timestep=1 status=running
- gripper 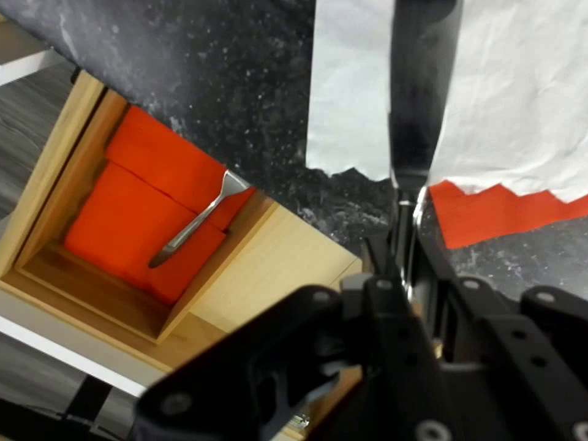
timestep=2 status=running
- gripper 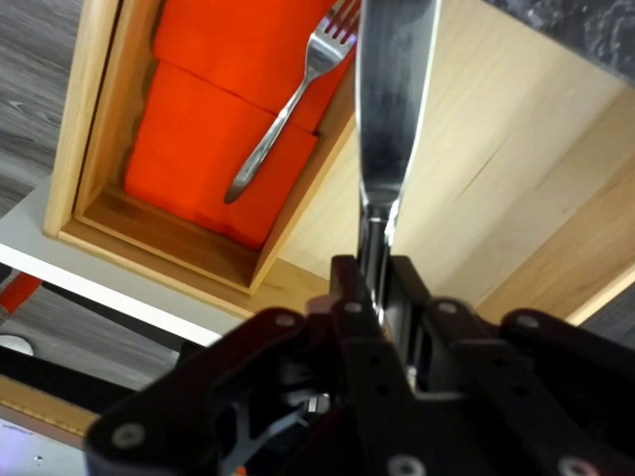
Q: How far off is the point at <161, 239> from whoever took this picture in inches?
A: approx. 15.3 in
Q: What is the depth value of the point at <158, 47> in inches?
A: approx. 13.2 in
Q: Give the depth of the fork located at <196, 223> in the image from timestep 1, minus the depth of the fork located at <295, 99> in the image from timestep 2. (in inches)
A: 4.0 in
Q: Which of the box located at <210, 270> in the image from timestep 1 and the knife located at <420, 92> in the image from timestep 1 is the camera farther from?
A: the box
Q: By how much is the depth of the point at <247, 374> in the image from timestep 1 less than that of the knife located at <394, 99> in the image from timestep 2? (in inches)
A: 2.3 in
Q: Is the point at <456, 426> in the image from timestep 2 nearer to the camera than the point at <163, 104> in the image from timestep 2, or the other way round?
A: the point at <456, 426> in the image from timestep 2
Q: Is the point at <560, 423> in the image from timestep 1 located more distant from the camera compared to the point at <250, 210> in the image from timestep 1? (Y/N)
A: N
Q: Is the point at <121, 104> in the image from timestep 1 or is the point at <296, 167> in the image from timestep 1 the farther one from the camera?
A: the point at <121, 104> in the image from timestep 1
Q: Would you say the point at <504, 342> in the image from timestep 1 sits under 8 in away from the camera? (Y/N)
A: Y
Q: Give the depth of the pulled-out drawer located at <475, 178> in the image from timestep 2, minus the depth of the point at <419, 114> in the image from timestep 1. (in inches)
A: 9.9 in
